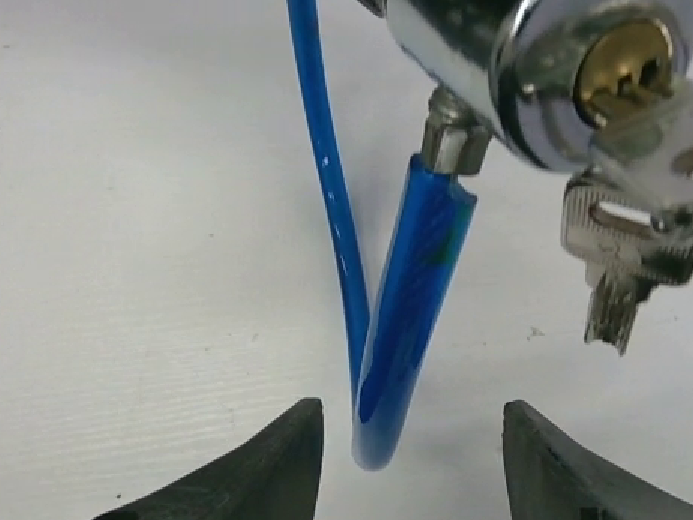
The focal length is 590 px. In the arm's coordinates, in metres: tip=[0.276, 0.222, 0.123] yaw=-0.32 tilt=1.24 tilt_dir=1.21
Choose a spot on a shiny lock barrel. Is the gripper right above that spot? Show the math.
Shiny lock barrel: pixel (507, 42)
Going straight down, the gripper lands at: (412, 415)
Offset right in the picture ≈ 0.001 m
Offset up in the picture ≈ 0.014 m
Picture right, in the arm's axes = (cos(yaw), sin(yaw)) = (cos(-0.32), sin(-0.32)) = (0.949, -0.315)
Picture up, in the arm's axes = (-sin(yaw), cos(yaw)) = (0.315, 0.949)
Move = offset right × picture right + offset up × picture up = 0.001 × (0.949, -0.315) + 0.014 × (0.315, 0.949) = (0.005, 0.013) m
Goal = tip + move = (0.276, 0.222) + (0.005, 0.013) = (0.281, 0.235) m
Length of the move = √(0.005² + 0.013²) = 0.014 m
Lined up (within 0.02 m)? 0.014 < 0.02, so yes
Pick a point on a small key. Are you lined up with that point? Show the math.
Small key: pixel (627, 260)
Going straight down, the gripper lands at: (412, 415)
Offset right in the picture ≈ 0.022 m
Offset up in the picture ≈ 0.002 m
Picture right, in the arm's axes = (cos(yaw), sin(yaw)) = (cos(-0.32), sin(-0.32)) = (0.949, -0.315)
Picture up, in the arm's axes = (-sin(yaw), cos(yaw)) = (0.315, 0.949)
Move = offset right × picture right + offset up × picture up = 0.022 × (0.949, -0.315) + 0.002 × (0.315, 0.949) = (0.022, -0.005) m
Goal = tip + move = (0.276, 0.222) + (0.022, -0.005) = (0.298, 0.217) m
Length of the move = √(0.022² + (-0.005)²) = 0.023 m
Lined up (within 0.02 m)? 0.023 ≥ 0.02, so no
